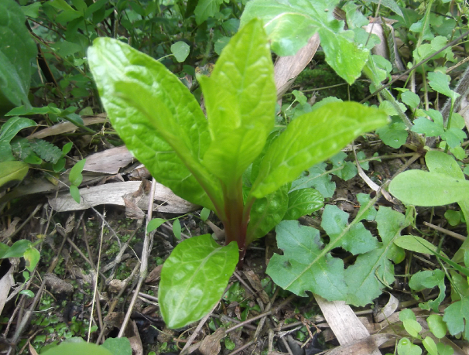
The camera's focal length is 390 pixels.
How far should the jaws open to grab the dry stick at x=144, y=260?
0.4 cm
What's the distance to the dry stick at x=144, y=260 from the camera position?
32.4 cm
